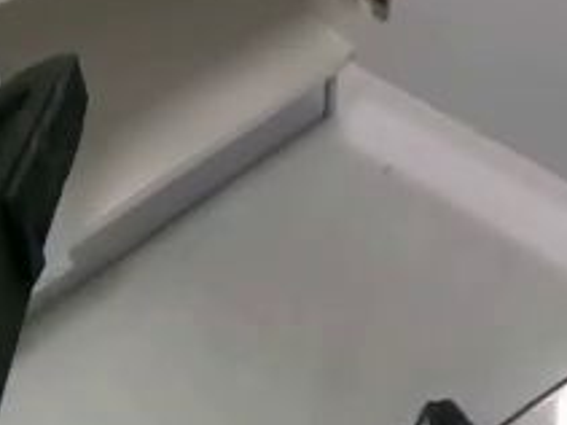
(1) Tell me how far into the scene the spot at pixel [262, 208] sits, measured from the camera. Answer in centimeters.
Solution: 97.5
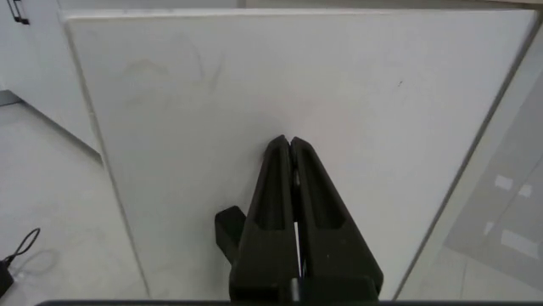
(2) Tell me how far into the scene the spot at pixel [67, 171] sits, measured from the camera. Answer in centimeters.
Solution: 125.3
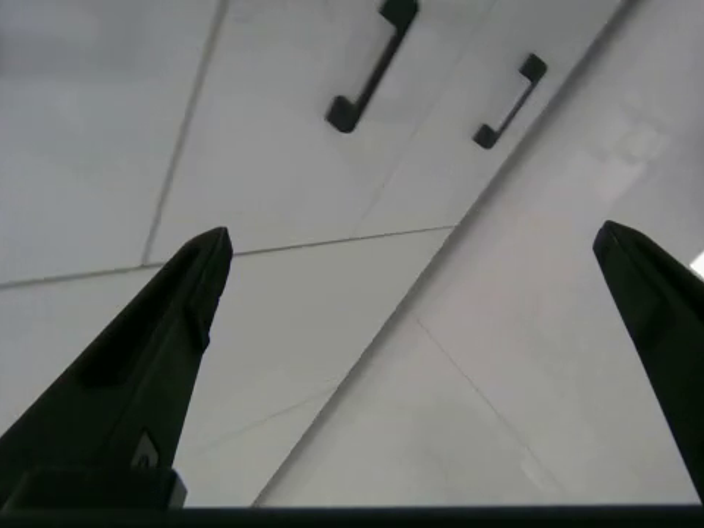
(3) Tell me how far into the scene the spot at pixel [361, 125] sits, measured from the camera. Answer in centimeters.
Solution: 35.7
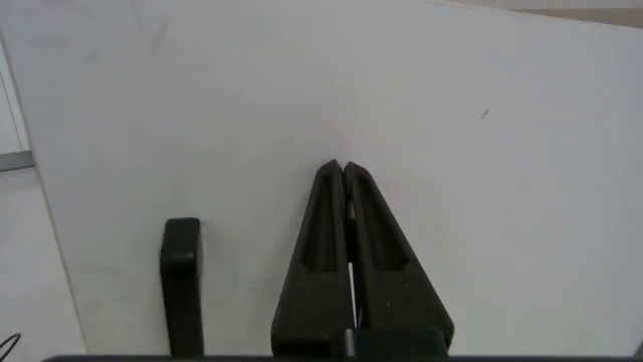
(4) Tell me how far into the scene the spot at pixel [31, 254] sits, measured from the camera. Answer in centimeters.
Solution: 117.1
